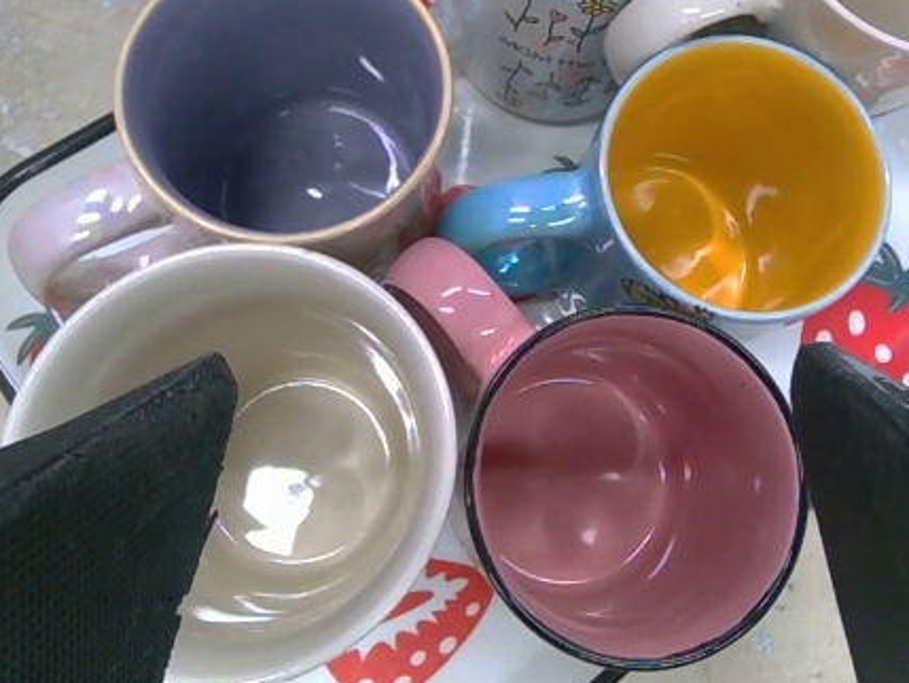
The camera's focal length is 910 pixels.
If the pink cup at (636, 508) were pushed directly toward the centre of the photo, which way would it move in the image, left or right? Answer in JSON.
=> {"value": "left"}
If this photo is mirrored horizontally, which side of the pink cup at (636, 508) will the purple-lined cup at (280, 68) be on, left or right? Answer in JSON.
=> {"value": "right"}
